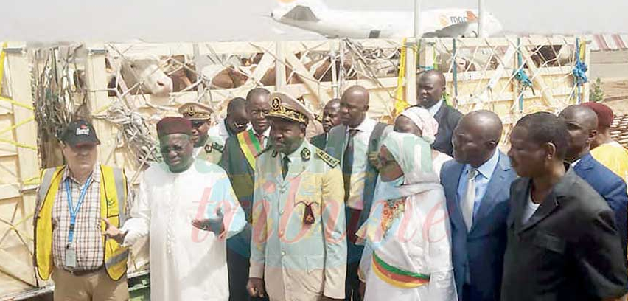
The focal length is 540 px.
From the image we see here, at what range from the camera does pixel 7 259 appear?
3.26m

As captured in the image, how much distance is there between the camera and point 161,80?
3.76m

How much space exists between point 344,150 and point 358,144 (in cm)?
10

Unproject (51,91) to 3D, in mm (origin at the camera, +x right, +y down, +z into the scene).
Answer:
(-1807, -408, 3665)

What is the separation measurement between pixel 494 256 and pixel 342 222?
29.5 inches

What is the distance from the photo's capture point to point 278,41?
14.4 ft

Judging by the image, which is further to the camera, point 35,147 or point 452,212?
point 35,147

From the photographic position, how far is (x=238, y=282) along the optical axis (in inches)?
133

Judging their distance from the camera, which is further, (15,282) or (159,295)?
(15,282)

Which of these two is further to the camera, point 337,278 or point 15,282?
point 15,282

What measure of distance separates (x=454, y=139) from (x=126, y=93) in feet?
7.41

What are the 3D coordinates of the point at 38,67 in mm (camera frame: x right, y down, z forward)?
(-1931, -582, 3737)

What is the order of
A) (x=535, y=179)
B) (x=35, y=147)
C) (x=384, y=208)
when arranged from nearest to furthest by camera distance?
(x=535, y=179), (x=384, y=208), (x=35, y=147)

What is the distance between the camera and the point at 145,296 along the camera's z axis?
12.0ft

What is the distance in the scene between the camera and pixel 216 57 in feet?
13.4

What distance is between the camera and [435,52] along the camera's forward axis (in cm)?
534

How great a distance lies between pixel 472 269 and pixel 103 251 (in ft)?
6.08

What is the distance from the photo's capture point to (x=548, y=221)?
6.46 ft

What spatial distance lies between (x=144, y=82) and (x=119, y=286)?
1.47m

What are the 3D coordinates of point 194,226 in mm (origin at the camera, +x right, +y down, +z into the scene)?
(-577, 366, 2595)

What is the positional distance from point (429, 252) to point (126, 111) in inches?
90.1

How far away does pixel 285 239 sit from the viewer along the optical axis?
270 cm

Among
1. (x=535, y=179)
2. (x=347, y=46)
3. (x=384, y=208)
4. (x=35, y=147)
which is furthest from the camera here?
(x=347, y=46)
